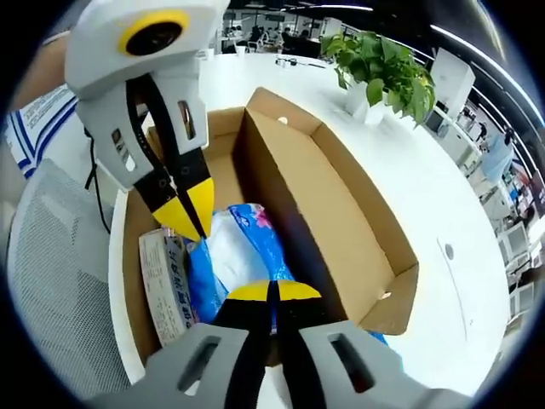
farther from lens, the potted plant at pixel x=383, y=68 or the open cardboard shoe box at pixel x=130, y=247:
the potted plant
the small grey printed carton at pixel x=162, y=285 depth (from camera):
4.6 inches
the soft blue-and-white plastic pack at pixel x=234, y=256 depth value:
5.7 inches
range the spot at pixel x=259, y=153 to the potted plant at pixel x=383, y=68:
15.8 inches
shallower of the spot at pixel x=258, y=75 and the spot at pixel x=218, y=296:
the spot at pixel x=218, y=296
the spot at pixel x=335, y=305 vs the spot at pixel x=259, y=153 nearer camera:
the spot at pixel x=335, y=305
